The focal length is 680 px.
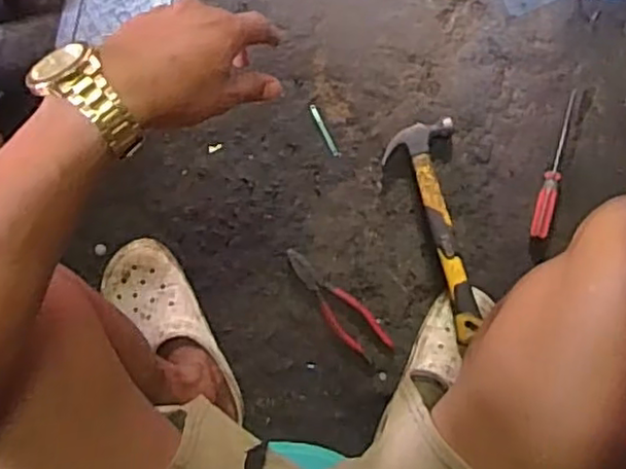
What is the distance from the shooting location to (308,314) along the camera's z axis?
85.0cm

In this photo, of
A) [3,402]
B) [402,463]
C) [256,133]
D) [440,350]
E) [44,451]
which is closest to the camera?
[3,402]

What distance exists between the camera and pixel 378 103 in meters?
0.886

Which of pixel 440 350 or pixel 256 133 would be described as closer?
pixel 440 350

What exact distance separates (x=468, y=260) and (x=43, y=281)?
57.5 centimetres

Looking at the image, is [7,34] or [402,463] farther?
[7,34]

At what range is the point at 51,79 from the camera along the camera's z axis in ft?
1.250

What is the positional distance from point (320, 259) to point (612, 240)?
18.41 inches

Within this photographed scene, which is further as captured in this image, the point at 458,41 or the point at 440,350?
the point at 458,41

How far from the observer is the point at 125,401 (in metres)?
0.503

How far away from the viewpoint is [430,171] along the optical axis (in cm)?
83.6

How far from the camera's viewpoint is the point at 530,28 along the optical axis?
87.7 centimetres

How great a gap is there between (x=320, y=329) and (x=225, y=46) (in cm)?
49.3

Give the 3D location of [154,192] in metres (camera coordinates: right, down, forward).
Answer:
(-0.199, -0.053, 0.860)

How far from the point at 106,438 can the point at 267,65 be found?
548 millimetres

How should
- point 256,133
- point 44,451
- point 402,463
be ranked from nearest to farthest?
point 44,451, point 402,463, point 256,133

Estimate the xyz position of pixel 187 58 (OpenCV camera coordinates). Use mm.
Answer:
(-74, -105, 403)

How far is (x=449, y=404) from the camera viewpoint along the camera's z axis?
0.539 m

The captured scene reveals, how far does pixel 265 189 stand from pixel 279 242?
7.0 cm

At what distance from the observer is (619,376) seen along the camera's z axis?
41.5 cm

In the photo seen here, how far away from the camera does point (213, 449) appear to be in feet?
1.914

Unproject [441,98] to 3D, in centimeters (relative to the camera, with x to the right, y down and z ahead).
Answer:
(16.5, -17.6, 87.3)

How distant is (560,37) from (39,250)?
732 mm
